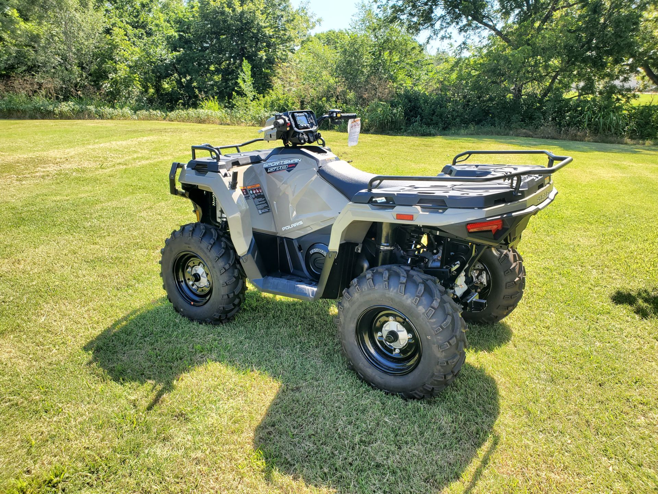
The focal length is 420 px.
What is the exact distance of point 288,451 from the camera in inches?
97.8

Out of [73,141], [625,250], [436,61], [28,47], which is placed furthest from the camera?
[436,61]

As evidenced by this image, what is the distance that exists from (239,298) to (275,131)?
1.46 m

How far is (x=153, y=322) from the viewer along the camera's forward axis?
3.87m

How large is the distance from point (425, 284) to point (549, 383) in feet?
4.47

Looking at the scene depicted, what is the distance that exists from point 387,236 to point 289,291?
37.7 inches

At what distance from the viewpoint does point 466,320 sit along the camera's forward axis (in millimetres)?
3816

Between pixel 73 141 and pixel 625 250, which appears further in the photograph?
pixel 73 141

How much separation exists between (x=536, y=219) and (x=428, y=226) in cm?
520

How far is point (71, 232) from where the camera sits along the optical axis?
251 inches

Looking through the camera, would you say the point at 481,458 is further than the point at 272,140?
No

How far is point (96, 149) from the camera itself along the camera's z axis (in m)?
13.2

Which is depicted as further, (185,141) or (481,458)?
(185,141)

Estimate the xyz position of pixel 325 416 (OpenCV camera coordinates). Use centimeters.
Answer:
(-3, 111, 273)

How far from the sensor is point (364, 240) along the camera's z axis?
3205mm

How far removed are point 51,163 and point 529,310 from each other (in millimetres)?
12158

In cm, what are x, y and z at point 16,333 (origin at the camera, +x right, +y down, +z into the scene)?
(-279, 78, 373)

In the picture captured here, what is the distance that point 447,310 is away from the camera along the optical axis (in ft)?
8.41

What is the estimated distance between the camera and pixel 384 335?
2.89m

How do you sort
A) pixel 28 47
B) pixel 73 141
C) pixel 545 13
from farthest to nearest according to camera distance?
pixel 28 47, pixel 545 13, pixel 73 141

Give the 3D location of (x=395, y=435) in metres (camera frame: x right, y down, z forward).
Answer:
(0.41, 1.16, 2.58)

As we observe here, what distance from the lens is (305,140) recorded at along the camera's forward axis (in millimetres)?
3588

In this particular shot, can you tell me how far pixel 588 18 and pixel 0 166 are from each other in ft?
76.8
